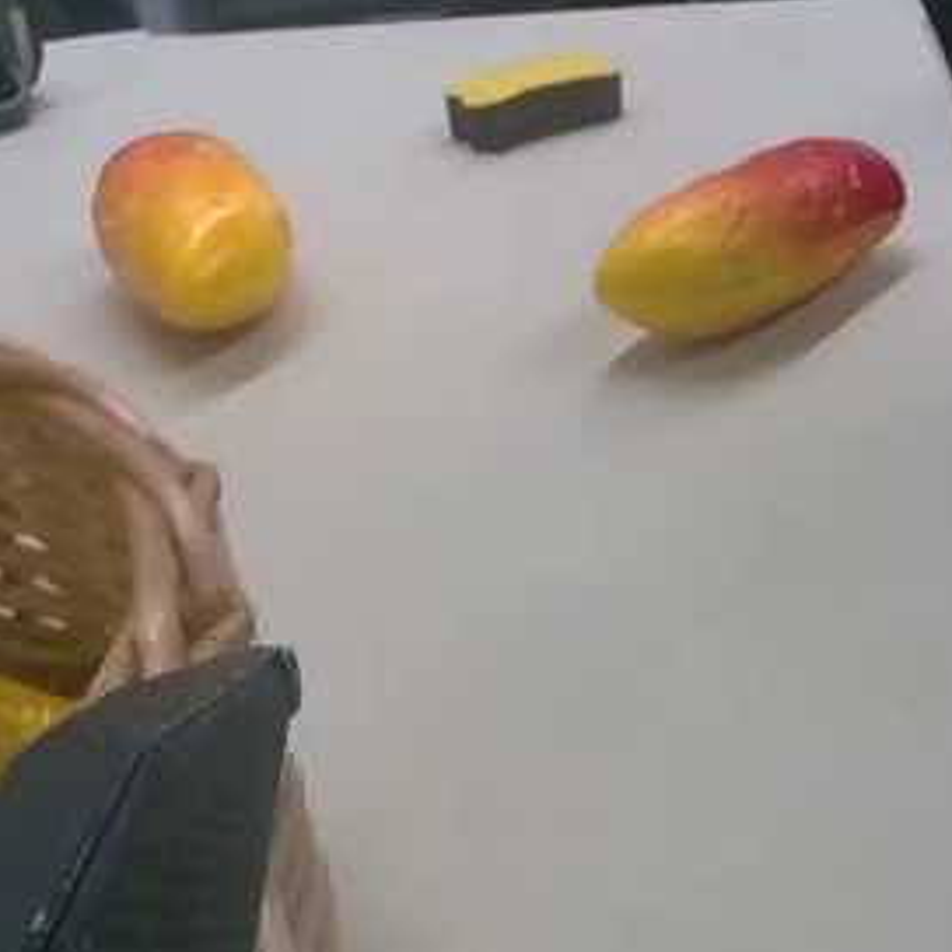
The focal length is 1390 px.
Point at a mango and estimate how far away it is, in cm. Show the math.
Location: (768, 232)
Edge pixels: (718, 174), (785, 308)
Size in pixels = √((785 − 718)² + (308 − 174)²) = 150 px
Physical size ≈ 4.5 cm
Distance = focal length × physical size ÷ size in pixels = 1390 × 4.5 ÷ 150 = 41.7 cm
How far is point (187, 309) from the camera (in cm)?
42.7
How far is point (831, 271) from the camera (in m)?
0.423
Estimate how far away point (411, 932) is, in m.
0.246
